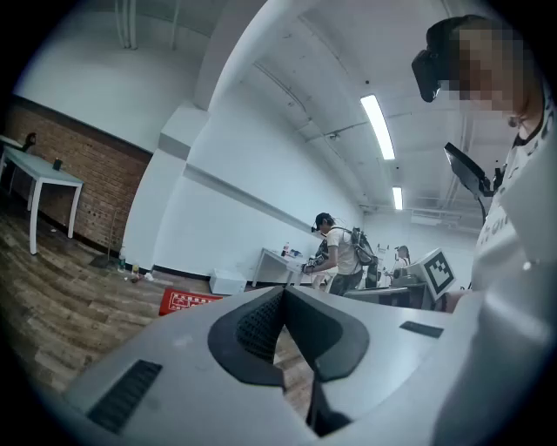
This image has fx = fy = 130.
- Next: the surface at x=191, y=250 or the box near x=187, y=301, which is closer to the camera?
= box near x=187, y=301
- For the log: distance between the box near x=187, y=301 and the surface at x=246, y=236, in metres? A rough figure will do. Just the number.
= 1.6
- Of the surface at x=162, y=260 and the surface at x=305, y=252, which sits deeper in the scene?
= surface at x=305, y=252
- Which is nearest the camera out of the surface at x=218, y=247 and the surface at x=166, y=210?
= surface at x=166, y=210
- Calculate the distance from the surface at x=166, y=210 to the surface at x=191, y=250. Answer in metres. A rough figure will do. Just the number.
= 0.6
